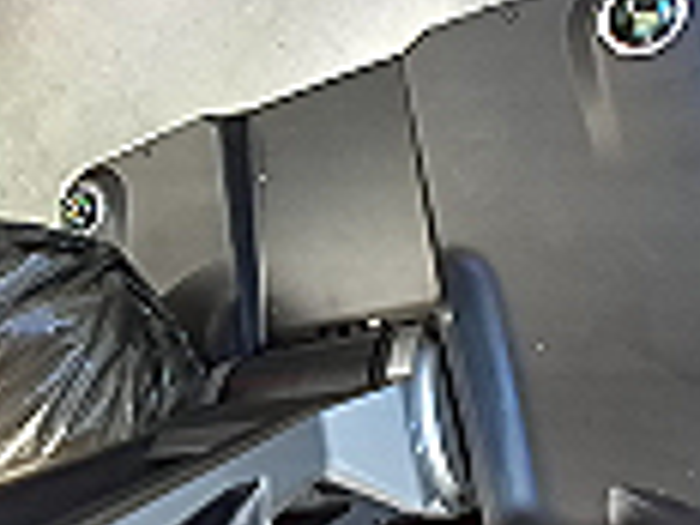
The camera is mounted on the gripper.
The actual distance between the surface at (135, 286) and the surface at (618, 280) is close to thirteen inches.
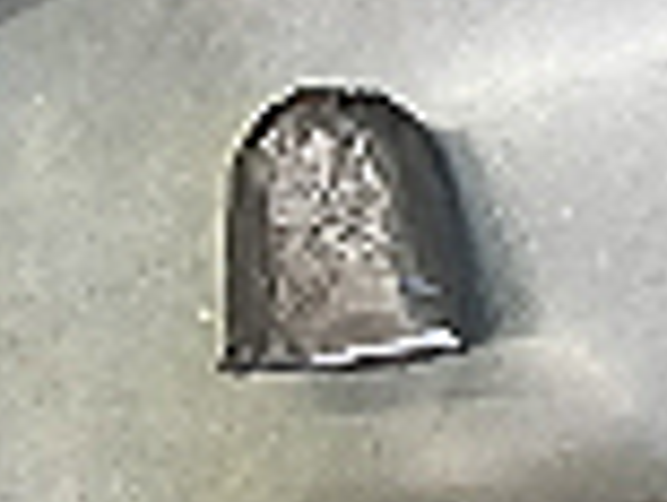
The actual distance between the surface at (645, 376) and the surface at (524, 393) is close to six inches.
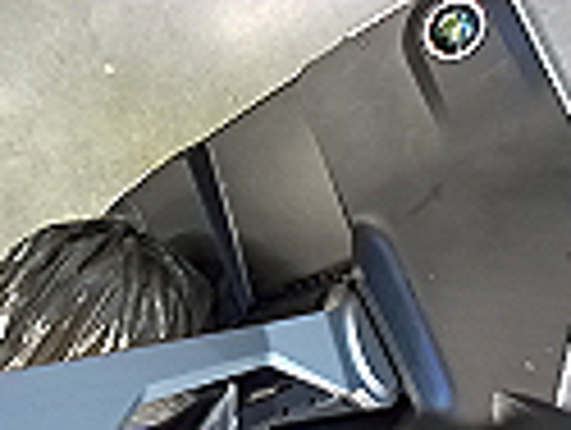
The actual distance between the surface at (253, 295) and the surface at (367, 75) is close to twelve inches.
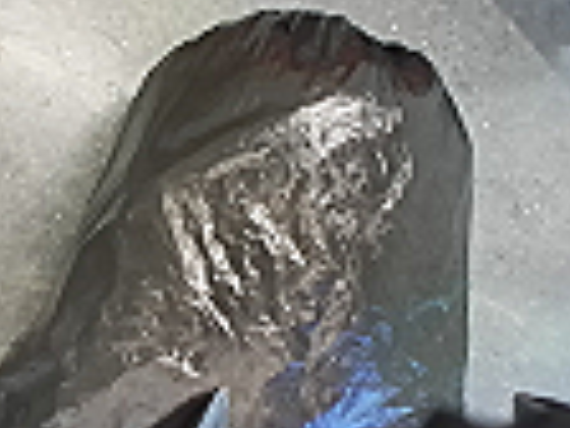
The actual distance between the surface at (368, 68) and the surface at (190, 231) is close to five inches.
